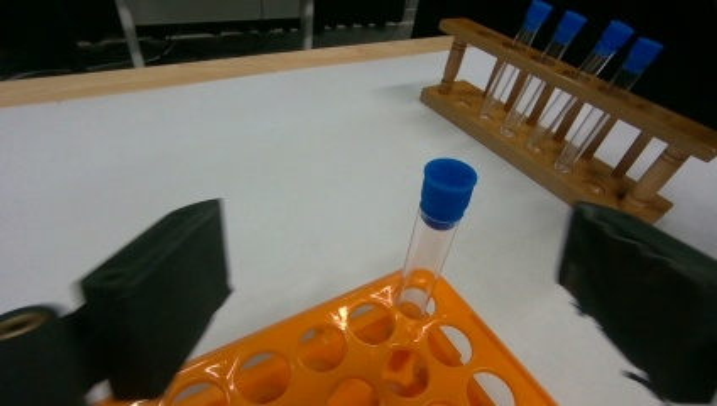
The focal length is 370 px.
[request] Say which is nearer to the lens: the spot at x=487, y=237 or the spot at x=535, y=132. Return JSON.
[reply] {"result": "spot at x=487, y=237"}
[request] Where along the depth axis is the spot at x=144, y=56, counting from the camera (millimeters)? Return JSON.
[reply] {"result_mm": 1715}
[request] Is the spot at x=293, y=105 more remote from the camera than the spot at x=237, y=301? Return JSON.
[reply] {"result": true}
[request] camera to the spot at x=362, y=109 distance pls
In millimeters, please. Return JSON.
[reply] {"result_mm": 377}
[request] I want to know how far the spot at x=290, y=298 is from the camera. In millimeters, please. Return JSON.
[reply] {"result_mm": 206}
